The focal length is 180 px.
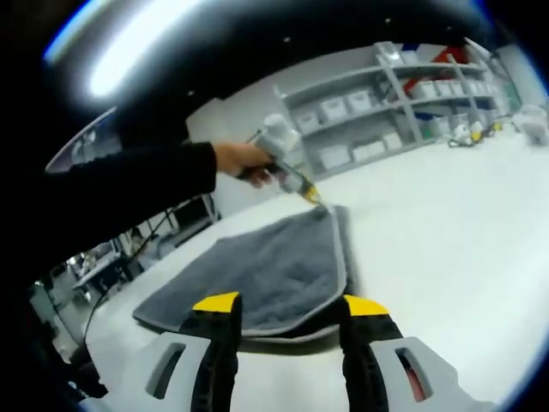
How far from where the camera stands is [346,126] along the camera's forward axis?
2.403 meters

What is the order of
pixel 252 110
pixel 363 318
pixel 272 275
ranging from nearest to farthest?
pixel 363 318, pixel 272 275, pixel 252 110

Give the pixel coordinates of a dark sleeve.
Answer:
[120, 190]

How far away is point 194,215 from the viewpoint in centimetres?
356.5

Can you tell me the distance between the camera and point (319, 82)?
1.753 m

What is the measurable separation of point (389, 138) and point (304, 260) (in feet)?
8.264

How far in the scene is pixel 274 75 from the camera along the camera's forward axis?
7.763 ft

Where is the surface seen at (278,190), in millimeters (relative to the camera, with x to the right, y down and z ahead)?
(-114, -378, 2814)

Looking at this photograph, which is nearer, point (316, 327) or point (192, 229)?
point (316, 327)

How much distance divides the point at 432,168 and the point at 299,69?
2919mm

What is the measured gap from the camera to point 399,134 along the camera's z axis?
7.314 feet

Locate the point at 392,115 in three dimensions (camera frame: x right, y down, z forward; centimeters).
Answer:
(165.9, -154.3, 217.8)

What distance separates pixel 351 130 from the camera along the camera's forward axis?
2.409 meters

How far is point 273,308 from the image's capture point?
0.145m

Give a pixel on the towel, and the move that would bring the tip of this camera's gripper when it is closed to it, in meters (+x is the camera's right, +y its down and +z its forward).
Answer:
[265,267], offset (-0.038, 0.015, 0.108)

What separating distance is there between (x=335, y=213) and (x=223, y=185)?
2.801 metres

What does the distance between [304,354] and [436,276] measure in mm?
120

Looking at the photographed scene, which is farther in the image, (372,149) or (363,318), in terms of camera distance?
(372,149)

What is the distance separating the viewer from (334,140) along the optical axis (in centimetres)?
250.4
